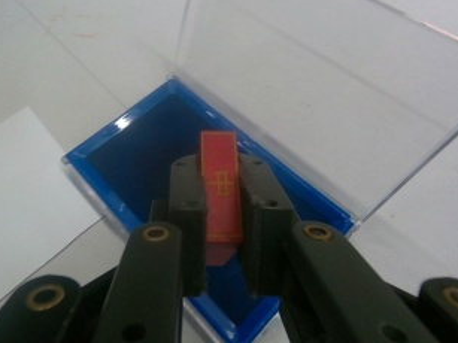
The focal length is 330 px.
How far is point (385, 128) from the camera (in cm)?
19.5
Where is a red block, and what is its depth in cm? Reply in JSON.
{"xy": [220, 152], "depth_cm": 9.7}
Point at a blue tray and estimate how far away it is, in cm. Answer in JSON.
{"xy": [123, 160], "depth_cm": 17.9}
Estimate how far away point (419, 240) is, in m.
0.16
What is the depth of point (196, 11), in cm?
26.0
